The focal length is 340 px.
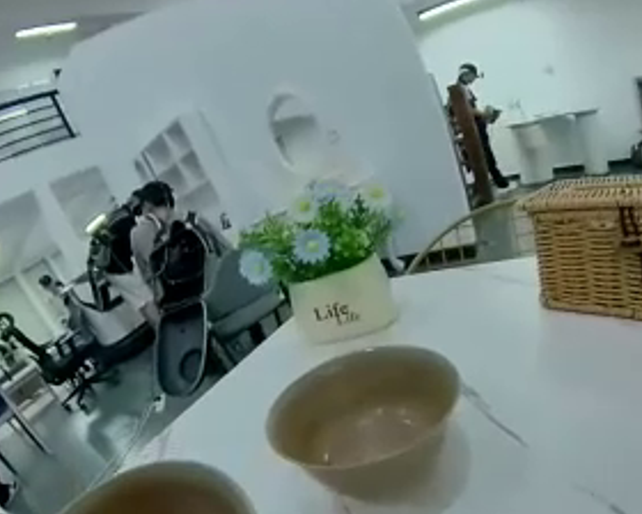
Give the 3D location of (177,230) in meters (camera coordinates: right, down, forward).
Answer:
(-0.664, -0.148, 1.587)

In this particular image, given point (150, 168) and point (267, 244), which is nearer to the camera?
point (267, 244)

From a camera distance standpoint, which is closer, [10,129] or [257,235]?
[257,235]

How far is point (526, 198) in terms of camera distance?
0.32 m

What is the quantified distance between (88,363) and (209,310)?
2.40m

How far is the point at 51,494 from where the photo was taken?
1376 millimetres

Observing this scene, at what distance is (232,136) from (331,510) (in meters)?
3.15

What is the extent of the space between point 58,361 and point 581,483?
3.58 meters

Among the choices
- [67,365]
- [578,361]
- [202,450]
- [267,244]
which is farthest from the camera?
[67,365]

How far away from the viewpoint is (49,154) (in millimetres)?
3664

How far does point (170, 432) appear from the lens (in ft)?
0.99

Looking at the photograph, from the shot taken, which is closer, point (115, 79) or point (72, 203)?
point (115, 79)

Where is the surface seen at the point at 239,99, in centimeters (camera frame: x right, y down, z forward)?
(-62.2, -130.9, 285.0)

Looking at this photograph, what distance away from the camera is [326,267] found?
37.3 cm

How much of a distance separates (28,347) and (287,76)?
3.19 meters

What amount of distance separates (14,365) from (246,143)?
11.179 ft

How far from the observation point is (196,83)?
2.94m

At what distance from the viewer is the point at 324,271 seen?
1.235 ft

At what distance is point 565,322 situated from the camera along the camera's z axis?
27.9 centimetres

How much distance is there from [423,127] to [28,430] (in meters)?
3.63

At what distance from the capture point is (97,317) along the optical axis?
309.5cm

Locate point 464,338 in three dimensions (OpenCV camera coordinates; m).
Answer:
(0.134, 0.069, 0.310)

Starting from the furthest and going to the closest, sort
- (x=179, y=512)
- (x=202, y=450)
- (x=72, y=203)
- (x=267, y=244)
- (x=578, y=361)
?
(x=72, y=203)
(x=267, y=244)
(x=202, y=450)
(x=578, y=361)
(x=179, y=512)
